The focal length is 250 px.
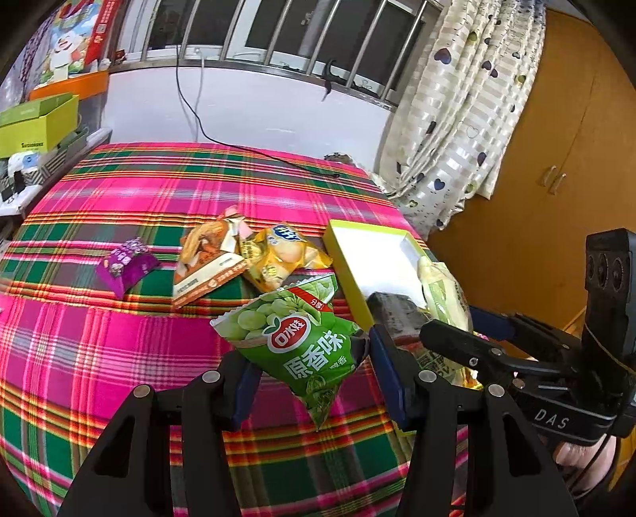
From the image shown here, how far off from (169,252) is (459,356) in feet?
0.966

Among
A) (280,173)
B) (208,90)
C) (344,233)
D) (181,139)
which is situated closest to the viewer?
(344,233)

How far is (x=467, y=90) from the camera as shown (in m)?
0.558

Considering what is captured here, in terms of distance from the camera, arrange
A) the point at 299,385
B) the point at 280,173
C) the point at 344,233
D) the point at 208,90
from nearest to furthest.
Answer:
the point at 299,385
the point at 344,233
the point at 280,173
the point at 208,90

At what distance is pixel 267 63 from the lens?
1.841 feet

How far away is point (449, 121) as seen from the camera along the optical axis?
654mm

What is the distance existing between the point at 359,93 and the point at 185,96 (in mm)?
574

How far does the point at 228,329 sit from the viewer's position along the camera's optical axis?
0.282ft

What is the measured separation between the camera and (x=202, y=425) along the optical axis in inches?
2.07

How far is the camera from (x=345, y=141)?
2.597 feet

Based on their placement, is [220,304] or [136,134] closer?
[220,304]

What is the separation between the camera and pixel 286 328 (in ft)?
0.299

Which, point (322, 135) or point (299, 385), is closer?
point (299, 385)

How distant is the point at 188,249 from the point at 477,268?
3.497 ft

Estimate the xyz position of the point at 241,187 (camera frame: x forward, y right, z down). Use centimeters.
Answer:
(39.4, -12.9, -13.7)

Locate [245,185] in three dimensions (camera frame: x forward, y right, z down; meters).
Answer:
(0.403, -0.126, -0.144)

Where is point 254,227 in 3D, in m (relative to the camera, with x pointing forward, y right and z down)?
(0.329, -0.085, -0.055)

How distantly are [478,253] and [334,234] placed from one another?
893 mm

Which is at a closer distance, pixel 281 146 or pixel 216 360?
pixel 216 360

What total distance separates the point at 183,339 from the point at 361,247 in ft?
0.896

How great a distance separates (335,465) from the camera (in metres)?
0.151

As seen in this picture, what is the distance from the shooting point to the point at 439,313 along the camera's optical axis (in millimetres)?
132

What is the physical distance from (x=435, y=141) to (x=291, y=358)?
903 mm
